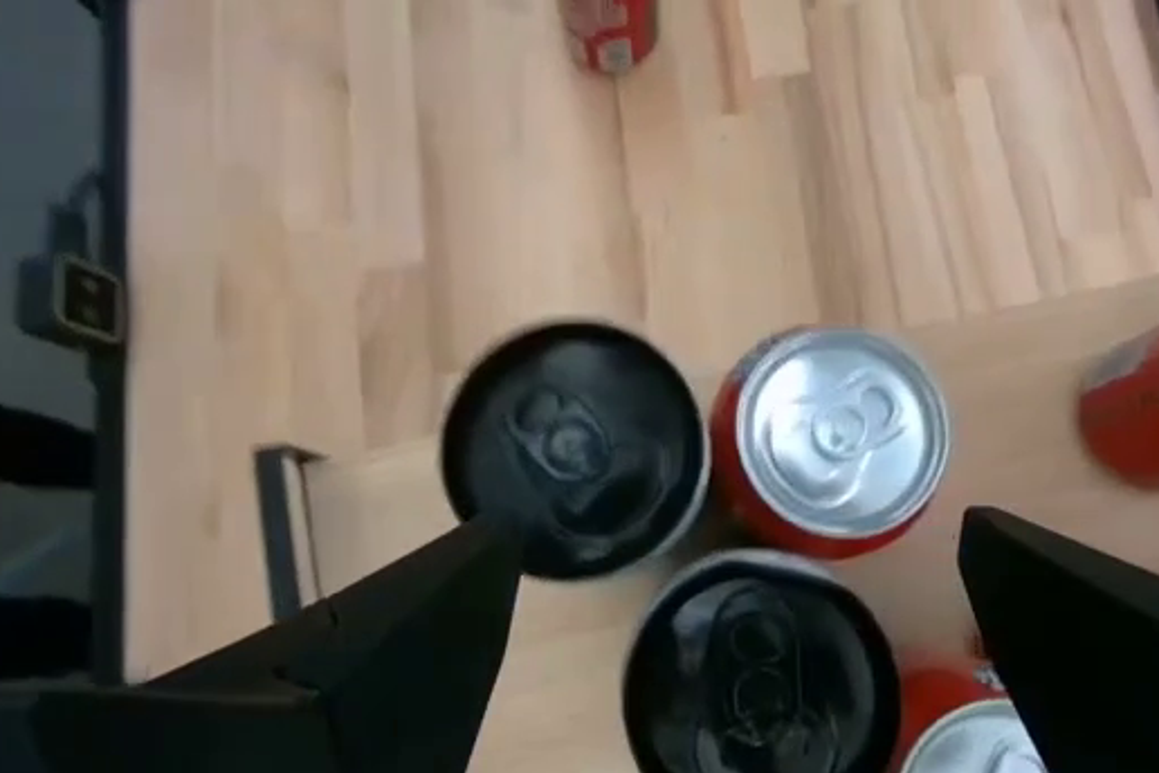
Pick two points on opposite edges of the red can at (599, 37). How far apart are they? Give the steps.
Actual size: about 5.7 cm
Edges: (569, 37), (656, 37)
Size in pixels = 656 - 569 = 87 px
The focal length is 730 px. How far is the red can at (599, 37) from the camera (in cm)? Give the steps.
Distance from the camera = focal length * actual size / size in pixels = 730 * 5.7 / 87 = 47.8 cm
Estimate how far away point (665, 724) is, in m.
0.14
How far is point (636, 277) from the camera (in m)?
0.47
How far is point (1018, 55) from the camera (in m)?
0.51
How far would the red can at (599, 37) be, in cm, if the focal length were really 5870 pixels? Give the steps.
Distance from the camera = focal length * actual size / size in pixels = 5870 * 5.7 / 87 = 384.6 cm
